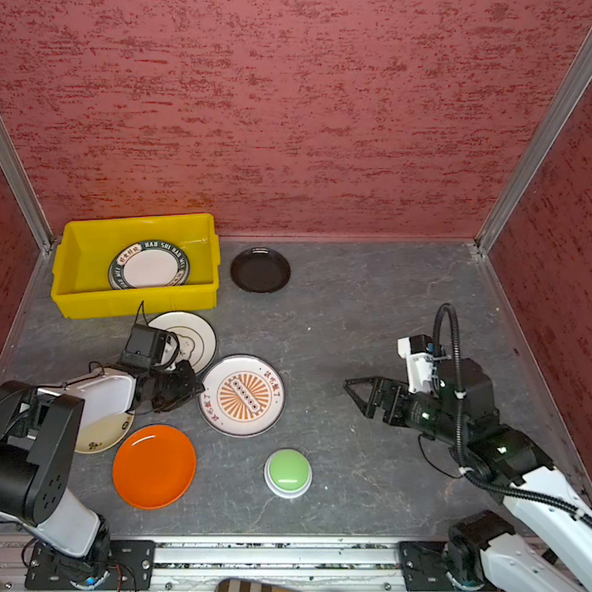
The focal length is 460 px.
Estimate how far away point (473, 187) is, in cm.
116.0
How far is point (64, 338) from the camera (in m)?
1.04
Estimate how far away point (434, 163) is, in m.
1.10
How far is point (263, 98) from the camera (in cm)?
96.6
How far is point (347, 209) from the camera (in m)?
1.21
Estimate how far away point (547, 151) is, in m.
1.04
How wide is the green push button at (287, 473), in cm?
9.1
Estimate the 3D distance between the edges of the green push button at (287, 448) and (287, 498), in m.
0.09
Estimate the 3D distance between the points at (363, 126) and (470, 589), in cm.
88.4
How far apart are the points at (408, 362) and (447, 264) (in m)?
0.57
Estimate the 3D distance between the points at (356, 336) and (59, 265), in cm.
70.5
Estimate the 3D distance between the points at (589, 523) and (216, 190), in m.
0.94
